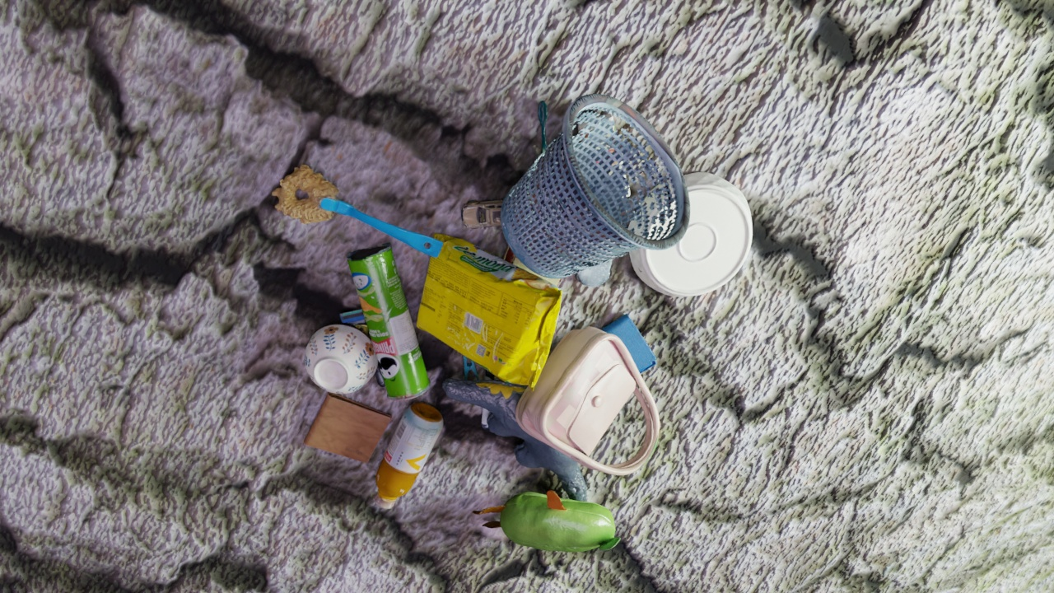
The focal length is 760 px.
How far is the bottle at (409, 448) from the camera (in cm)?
125.0
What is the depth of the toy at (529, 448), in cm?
125.1
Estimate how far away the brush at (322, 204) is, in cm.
108.7
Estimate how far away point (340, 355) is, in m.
1.134
